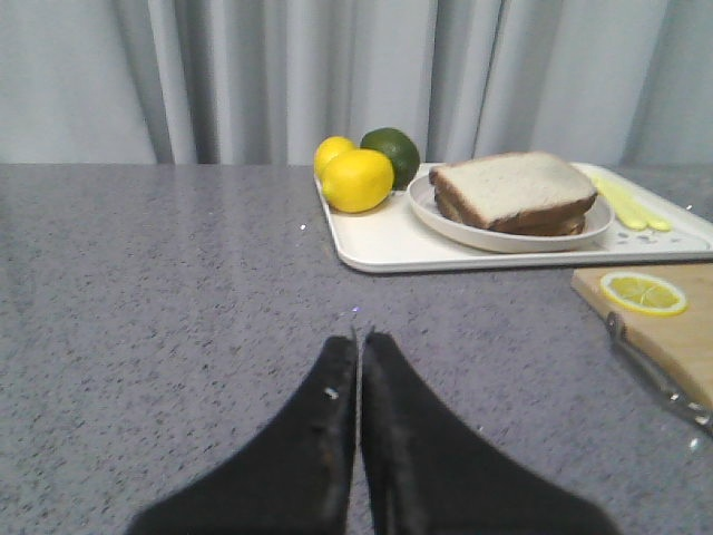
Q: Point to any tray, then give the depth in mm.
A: <384, 245>, 504 millimetres
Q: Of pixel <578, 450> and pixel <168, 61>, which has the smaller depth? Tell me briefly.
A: Pixel <578, 450> is closer.
